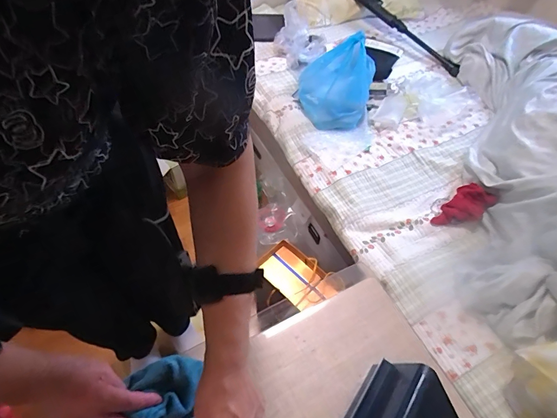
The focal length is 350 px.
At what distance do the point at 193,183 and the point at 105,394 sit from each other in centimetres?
25.3

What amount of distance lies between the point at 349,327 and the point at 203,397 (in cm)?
24.1

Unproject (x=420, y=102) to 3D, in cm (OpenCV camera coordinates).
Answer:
(49.9, -37.7, 123.9)

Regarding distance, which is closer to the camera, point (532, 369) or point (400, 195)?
point (532, 369)

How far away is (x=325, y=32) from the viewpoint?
1.604 meters

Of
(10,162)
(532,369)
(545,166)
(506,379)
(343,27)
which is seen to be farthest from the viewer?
(343,27)

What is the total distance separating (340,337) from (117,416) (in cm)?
29.7

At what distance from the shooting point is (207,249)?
1.159ft

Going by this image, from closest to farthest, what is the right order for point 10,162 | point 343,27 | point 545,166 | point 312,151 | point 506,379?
point 10,162, point 506,379, point 545,166, point 312,151, point 343,27

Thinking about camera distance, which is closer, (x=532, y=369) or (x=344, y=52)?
(x=532, y=369)

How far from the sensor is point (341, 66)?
1.177 m

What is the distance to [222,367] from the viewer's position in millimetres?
350

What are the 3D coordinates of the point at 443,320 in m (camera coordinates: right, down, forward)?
(0.377, 0.255, 0.804)

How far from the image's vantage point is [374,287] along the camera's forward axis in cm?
55.3

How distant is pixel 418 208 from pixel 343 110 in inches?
16.54

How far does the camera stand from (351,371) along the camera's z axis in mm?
481

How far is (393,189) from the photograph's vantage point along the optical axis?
3.543ft

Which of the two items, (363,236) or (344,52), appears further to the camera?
(344,52)

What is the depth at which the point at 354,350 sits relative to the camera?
497mm

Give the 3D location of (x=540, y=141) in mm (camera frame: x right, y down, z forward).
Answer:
(698, -180, 936)

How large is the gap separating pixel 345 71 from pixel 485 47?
61.3cm

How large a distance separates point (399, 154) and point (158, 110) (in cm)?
106.1

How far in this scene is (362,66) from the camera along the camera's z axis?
117.7 cm
